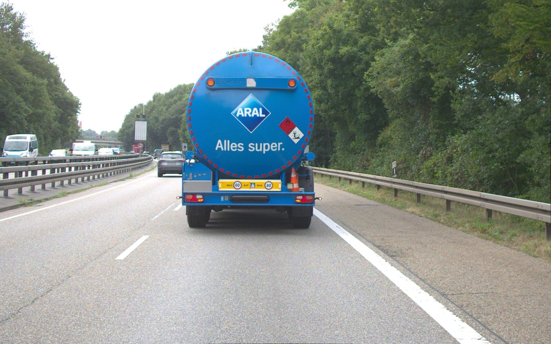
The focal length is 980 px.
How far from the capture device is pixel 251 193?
17.3m

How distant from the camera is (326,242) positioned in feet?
55.2

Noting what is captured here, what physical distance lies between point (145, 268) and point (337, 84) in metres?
46.0

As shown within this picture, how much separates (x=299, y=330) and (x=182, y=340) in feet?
3.49

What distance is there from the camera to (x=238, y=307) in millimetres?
9646

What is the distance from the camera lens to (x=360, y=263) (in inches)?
537

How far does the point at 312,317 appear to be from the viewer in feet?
30.4

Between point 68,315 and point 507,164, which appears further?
point 507,164

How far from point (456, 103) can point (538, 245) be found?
26.1 m

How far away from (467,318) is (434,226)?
1110 centimetres

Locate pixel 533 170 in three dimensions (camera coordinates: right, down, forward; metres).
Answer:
(8.49, 0.07, 32.10)

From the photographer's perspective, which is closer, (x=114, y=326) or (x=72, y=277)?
(x=114, y=326)

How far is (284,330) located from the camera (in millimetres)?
8334

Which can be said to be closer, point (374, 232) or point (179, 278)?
point (179, 278)

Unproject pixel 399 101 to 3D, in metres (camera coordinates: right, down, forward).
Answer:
(6.06, -3.22, 47.47)

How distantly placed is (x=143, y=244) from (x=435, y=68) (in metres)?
27.0

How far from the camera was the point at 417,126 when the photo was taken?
1707 inches

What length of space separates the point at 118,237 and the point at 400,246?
4887 mm

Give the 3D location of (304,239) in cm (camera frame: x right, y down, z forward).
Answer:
(54, 124, 1716)

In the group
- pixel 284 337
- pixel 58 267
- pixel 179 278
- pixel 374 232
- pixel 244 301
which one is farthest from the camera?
pixel 374 232

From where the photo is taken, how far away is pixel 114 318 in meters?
8.93

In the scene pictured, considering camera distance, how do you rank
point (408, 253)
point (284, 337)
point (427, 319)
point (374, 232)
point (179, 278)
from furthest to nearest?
point (374, 232)
point (408, 253)
point (179, 278)
point (427, 319)
point (284, 337)

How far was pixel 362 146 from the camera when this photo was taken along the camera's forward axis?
64.9 m
